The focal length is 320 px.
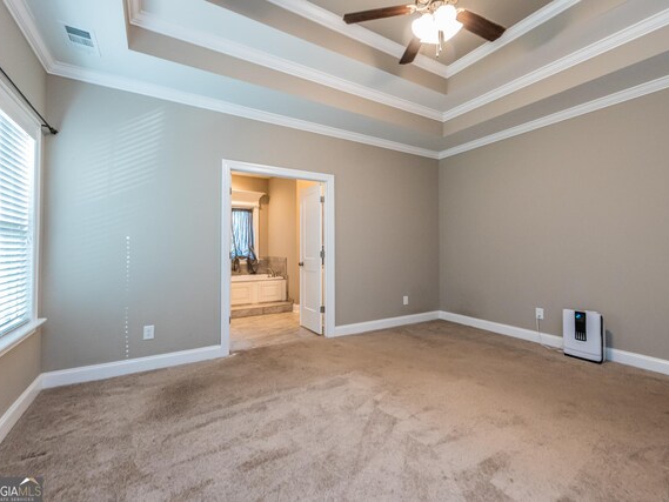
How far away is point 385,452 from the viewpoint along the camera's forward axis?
1.79m

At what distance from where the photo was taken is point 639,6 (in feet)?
7.61

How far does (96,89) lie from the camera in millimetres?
2927

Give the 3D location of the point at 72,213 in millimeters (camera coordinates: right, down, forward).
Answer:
(-2249, -326, 2816)

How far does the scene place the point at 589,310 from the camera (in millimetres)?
3332

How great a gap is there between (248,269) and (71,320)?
4.11m

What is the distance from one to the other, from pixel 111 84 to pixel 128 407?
2.78m

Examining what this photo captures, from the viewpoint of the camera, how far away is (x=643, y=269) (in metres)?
2.99

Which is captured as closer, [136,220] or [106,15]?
[106,15]

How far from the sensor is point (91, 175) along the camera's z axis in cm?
288

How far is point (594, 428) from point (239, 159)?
3803mm

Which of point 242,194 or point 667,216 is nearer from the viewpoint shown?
point 667,216

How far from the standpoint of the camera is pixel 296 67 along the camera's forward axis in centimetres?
317

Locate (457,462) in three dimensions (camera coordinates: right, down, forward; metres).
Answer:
(0.67, 1.13, 1.69)

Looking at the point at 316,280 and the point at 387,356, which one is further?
the point at 316,280

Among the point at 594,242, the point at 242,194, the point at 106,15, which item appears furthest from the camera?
the point at 242,194

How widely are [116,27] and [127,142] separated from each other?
1.00 meters

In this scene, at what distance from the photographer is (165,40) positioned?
2.68 m

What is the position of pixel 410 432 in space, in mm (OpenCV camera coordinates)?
(484, 1133, 1978)

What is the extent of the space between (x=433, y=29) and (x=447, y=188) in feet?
9.94

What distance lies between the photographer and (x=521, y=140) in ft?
13.1

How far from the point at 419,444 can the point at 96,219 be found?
124 inches

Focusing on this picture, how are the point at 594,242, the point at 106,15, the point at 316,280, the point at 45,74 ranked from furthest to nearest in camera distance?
the point at 316,280
the point at 594,242
the point at 45,74
the point at 106,15
